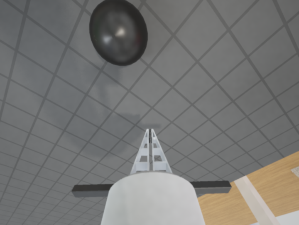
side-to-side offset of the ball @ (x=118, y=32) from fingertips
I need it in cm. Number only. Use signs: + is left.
+3.0
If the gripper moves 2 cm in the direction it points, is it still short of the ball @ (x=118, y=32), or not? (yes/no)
No
